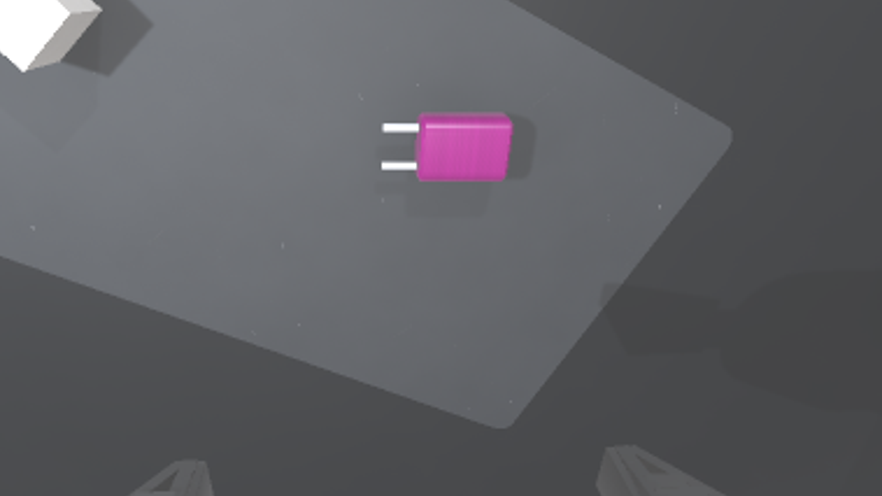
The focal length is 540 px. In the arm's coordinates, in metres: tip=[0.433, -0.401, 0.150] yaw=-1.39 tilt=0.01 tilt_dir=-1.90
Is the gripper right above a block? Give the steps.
Block: pixel (24, 5)
Going straight down, the gripper lands at: (369, 181)
Error right in the image ≈ -0.137 m
Error up in the image ≈ 0.087 m
Image right, in the arm's axes = (cos(yaw), sin(yaw)) = (cos(-1.39), sin(-1.39)) = (0.180, -0.984)
Image up, in the arm's axes = (-sin(yaw), cos(yaw)) = (0.984, 0.180)
Move = error right × image right + error up × image up = -0.137 × (0.180, -0.984) + 0.087 × (0.984, 0.180) = (0.061, 0.150) m
Goal = tip + move = (0.433, -0.401) + (0.061, 0.150) = (0.494, -0.251) m
Distance to move = √(0.061² + 0.150²) = 0.162 m
Lined up (within 0.02 m)? 0.162 ≥ 0.02, so no
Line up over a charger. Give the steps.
Charger: pixel (457, 147)
Going straight down, the gripper lands at: (369, 181)
Error right in the image ≈ 0.042 m
Error up in the image ≈ 0.024 m
Image right, in the arm's axes = (cos(yaw), sin(yaw)) = (cos(-1.39), sin(-1.39)) = (0.180, -0.984)
Image up, in the arm's axes = (-sin(yaw), cos(yaw)) = (0.984, 0.180)
Move = error right × image right + error up × image up = 0.042 × (0.180, -0.984) + 0.024 × (0.984, 0.180) = (0.031, -0.037) m
Goal = tip + move = (0.433, -0.401) + (0.031, -0.037) = (0.464, -0.438) m
Distance to move = √(0.031² + (-0.037)²) = 0.048 m
Lined up before the move (within 0.02 m)? 0.048 ≥ 0.02, so no
